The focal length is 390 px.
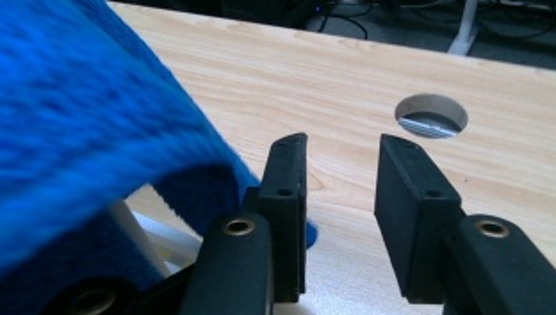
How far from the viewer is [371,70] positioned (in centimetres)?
31.3

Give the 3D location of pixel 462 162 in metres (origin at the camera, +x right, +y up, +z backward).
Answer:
(0.114, -0.003, -0.230)

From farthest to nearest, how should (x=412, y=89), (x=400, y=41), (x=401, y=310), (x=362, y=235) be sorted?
(x=400, y=41), (x=412, y=89), (x=362, y=235), (x=401, y=310)

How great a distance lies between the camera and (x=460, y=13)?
1.610 m

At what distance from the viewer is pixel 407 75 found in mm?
301

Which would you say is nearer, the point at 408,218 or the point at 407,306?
the point at 408,218

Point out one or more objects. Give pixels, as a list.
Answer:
- cloth (50, 120)

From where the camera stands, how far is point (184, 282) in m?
0.068

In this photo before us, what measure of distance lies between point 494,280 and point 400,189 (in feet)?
0.104

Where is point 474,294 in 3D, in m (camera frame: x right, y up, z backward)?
(0.031, -0.022, -0.059)

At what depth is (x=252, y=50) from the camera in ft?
1.180

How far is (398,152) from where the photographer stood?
0.092m

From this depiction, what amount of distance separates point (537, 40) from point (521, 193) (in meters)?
1.549

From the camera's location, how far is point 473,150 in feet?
0.776

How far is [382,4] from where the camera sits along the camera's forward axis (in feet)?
4.908

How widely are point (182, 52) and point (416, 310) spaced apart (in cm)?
30.4

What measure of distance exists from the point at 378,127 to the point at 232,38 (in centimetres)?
18.9

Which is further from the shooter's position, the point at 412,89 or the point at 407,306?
the point at 412,89
